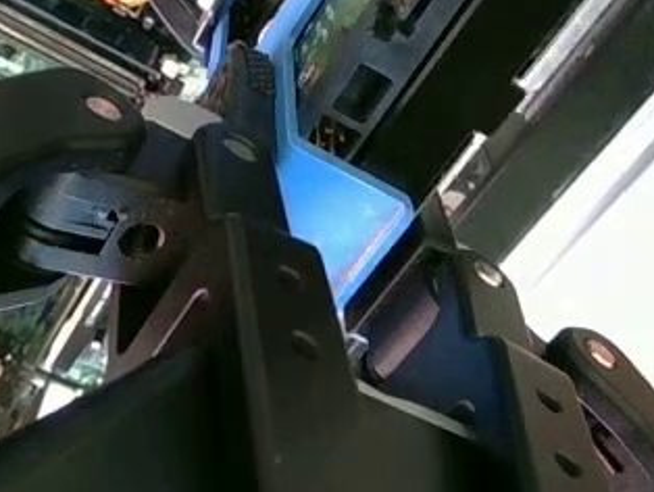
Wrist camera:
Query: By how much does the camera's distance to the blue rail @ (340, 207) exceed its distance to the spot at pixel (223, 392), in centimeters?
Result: 6.0
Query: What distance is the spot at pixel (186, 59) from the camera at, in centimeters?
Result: 34.5
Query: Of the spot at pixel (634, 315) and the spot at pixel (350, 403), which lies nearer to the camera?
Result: spot at pixel (350, 403)
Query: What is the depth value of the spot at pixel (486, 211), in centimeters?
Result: 22.1
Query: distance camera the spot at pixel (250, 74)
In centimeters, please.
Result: 14.9
